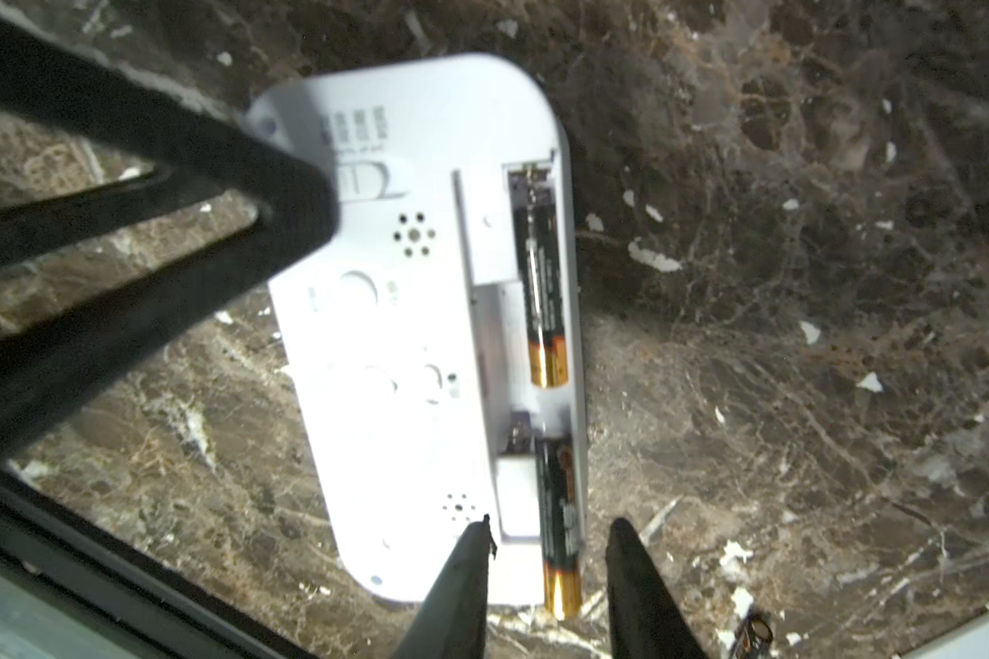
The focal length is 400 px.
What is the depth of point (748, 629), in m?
0.164
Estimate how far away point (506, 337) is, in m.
0.109
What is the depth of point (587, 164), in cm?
12.8
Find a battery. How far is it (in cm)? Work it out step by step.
Location: (553, 447)
Endpoints: (553, 437), (565, 618)
Apparent span = sqrt((565 - 553)^2 + (618 - 437)^2) = 181 px
Actual span: about 4.8 cm
Depth = focal length * actual span / apparent span = 400 * 4.8 / 181 = 10.6 cm
